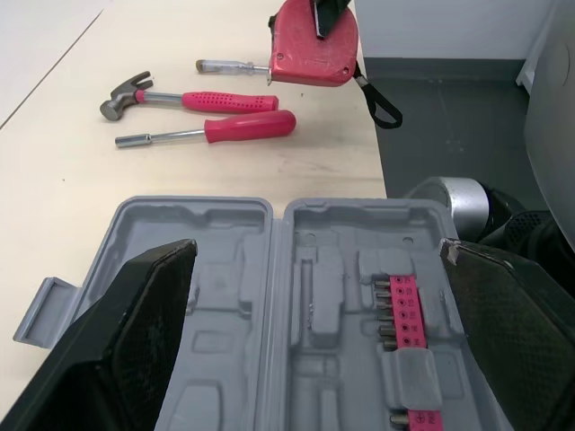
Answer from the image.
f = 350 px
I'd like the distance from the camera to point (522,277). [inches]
Depth: 2.7 inches.
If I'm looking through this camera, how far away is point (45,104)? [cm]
It's about 39.0 centimetres away.
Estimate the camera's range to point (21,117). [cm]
It's roughly 37.6 centimetres from the lens.
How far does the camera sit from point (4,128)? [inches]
14.4 inches or so.
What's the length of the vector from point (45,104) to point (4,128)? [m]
It comes to 0.049 metres.
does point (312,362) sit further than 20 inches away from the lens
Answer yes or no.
No.
